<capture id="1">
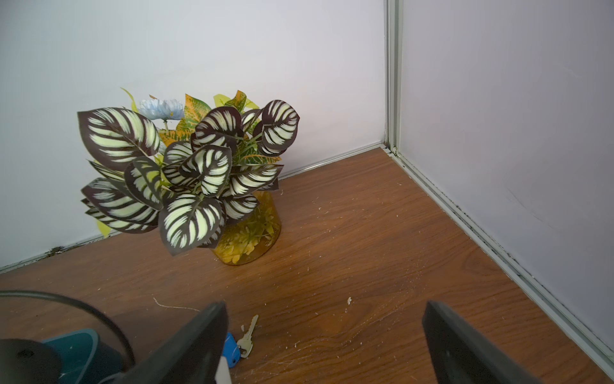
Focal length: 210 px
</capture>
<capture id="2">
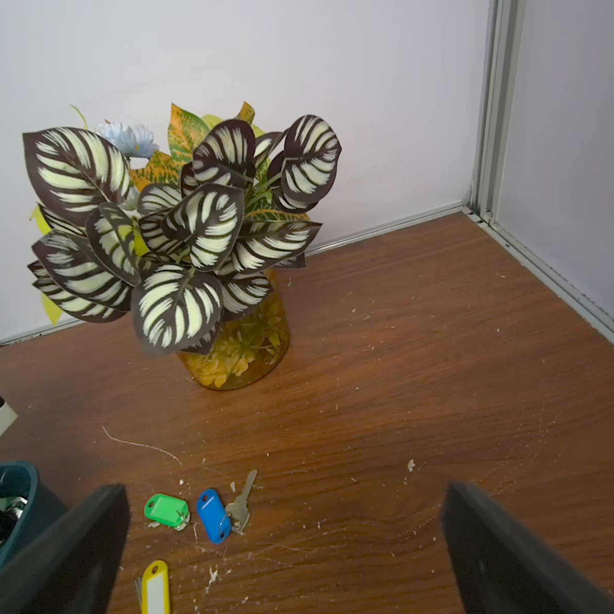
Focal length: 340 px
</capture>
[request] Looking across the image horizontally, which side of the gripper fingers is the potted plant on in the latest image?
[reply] left
